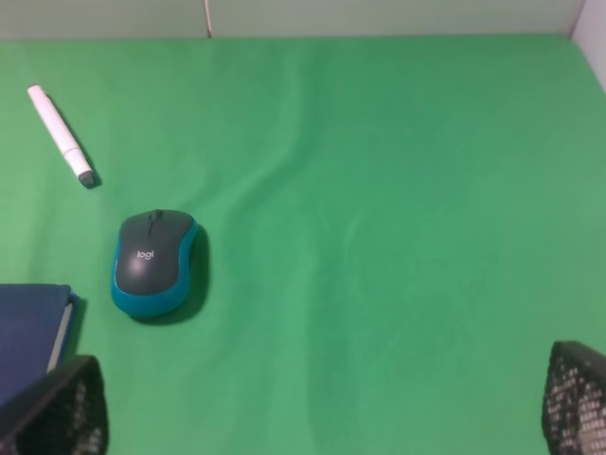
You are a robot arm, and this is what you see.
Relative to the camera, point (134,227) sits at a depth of 436 mm.
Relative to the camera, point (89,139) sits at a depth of 545 mm.
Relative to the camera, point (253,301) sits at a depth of 431 mm.
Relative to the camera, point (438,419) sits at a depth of 376 mm.
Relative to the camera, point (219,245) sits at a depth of 466 mm.
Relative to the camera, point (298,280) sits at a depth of 445 mm.
